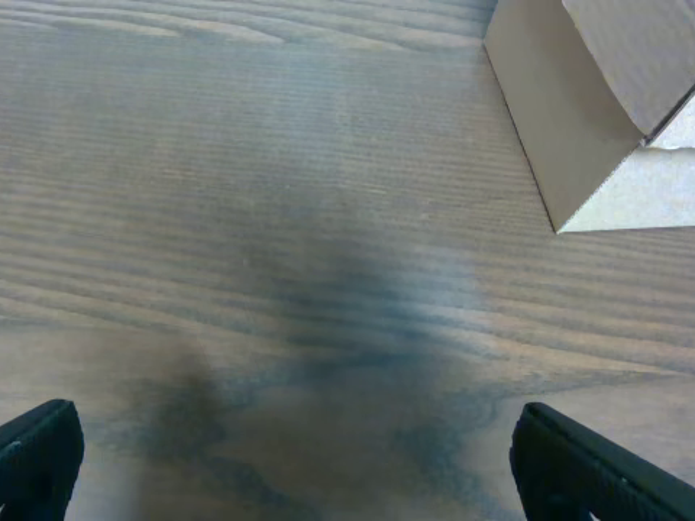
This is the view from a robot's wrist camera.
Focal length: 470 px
What is the distance that the fingertips are from the box at pixel x=626, y=71? (in metres)
Answer: 0.16 meters
